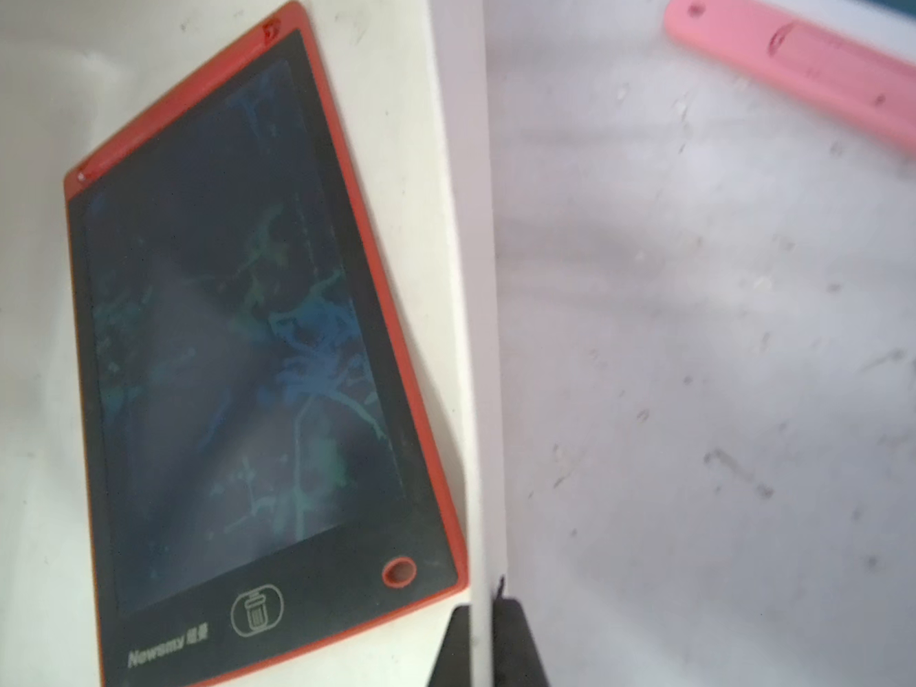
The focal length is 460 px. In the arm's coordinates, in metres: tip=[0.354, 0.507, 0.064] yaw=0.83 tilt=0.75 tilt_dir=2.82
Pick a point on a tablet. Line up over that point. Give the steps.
Tablet: at (276, 530)
Going straight down, the gripper lands at: (534, 585)
Error right in the image ≈ -0.082 m
Error up in the image ≈ 0.011 m
Image right, in the arm's axes = (cos(yaw), sin(yaw)) = (cos(0.83), sin(0.83)) = (0.675, 0.738)
Image up, in the arm's axes = (-sin(yaw), cos(yaw)) = (-0.738, 0.675)
Move = error right · image right + error up · image up = -0.082 · (0.675, 0.738) + 0.011 · (-0.738, 0.675) = (-0.063, -0.053) m
Goal = tip + move = (0.354, 0.507) + (-0.063, -0.053) = (0.291, 0.454) m
Distance to move = √((-0.063)² + (-0.053)²) = 0.082 m
Lined up before moving (within 0.02 m)? 0.082 ≥ 0.02, so no
